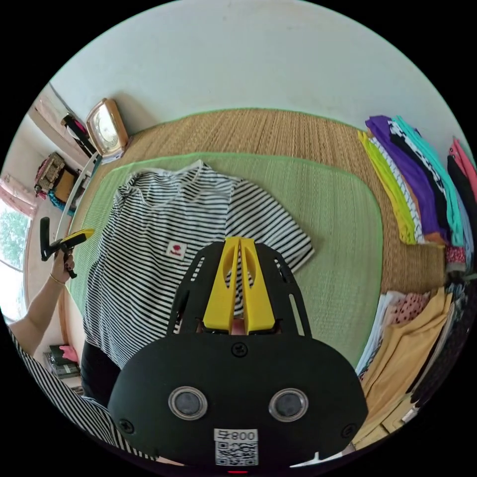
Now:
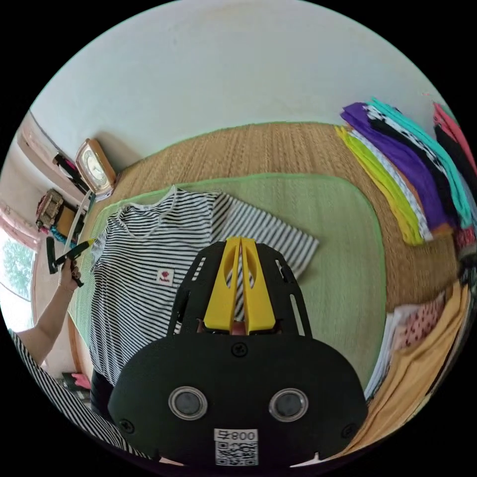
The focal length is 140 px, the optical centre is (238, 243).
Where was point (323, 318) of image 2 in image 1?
[331, 289]
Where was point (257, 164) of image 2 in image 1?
[284, 147]
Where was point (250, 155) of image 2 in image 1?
[277, 138]
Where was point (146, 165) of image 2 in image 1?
[164, 131]
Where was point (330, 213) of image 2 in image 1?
[344, 203]
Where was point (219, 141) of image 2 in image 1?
[247, 119]
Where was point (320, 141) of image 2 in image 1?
[342, 140]
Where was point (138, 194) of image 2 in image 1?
[155, 157]
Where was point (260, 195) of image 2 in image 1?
[286, 175]
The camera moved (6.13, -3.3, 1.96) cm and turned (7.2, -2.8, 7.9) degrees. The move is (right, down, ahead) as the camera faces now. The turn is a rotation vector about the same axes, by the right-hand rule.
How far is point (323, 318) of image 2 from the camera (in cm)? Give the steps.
Match in image 1: (331, 289)
Lens distortion: too large to triangulate
Estimated depth ≈ 18.2 cm
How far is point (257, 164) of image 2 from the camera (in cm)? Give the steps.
Match in image 1: (284, 147)
Lens distortion: too large to triangulate
Estimated depth ≈ 33.4 cm
